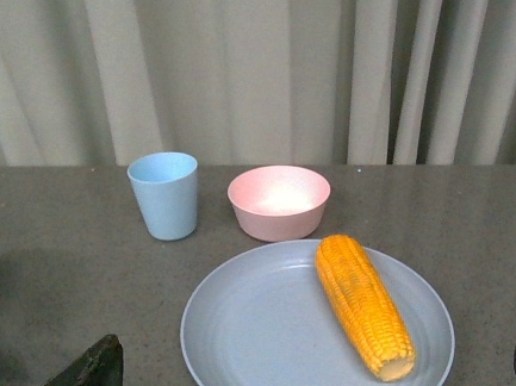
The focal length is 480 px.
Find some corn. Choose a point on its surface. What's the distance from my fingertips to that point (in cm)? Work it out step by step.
Where the fingertips would meet: pixel (315, 345), depth ≈ 10.0 cm
Corn: pixel (364, 305), depth ≈ 38.5 cm
Ahead = object depth − fingertip depth = 38.5 − 10.0 = 28.5 cm
Right of the fingertips ≈ 6.2 cm
Down from the fingertips ≈ 3.1 cm
Distance = √(ahead² + right² + down²) = √(28.5² + 6.2² + 3.1²) = 29.3 cm
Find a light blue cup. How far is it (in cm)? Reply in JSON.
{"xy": [167, 191], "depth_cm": 50.6}
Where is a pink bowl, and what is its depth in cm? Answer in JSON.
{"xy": [279, 200], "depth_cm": 60.8}
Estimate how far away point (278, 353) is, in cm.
40.3
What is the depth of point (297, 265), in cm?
49.0
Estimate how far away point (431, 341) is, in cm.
39.1
